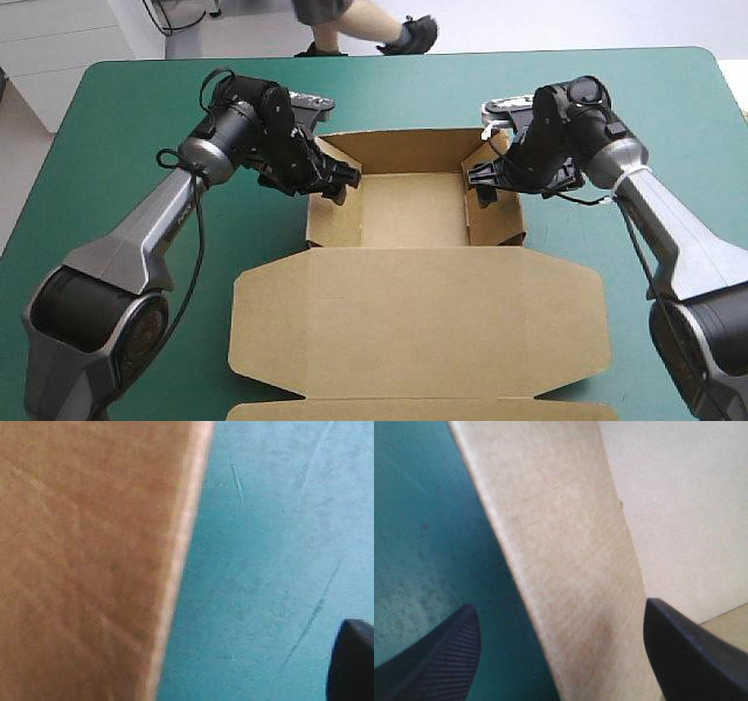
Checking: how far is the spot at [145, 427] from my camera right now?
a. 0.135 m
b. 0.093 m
b
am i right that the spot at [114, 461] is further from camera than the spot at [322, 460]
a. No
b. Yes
a
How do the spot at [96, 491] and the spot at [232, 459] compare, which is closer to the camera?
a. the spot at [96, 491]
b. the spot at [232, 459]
a
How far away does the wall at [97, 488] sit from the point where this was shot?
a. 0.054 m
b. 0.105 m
b
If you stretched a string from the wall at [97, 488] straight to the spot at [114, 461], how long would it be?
0.008 m.
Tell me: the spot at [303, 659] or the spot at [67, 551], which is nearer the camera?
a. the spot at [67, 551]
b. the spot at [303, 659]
a
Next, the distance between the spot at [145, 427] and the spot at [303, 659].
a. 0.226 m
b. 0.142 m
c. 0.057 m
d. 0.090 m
b
